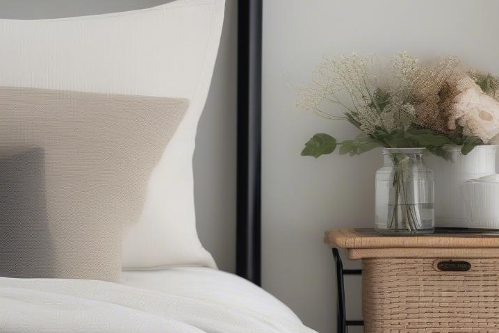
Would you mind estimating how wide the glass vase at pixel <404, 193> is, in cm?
9.4 centimetres

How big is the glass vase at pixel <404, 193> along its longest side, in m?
0.138 metres

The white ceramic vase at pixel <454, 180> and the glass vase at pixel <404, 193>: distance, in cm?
14.5 centimetres

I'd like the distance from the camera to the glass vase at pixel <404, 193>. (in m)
1.717 metres

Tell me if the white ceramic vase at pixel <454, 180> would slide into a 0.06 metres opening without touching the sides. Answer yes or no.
No

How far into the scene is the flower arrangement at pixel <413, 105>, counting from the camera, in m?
1.812 metres

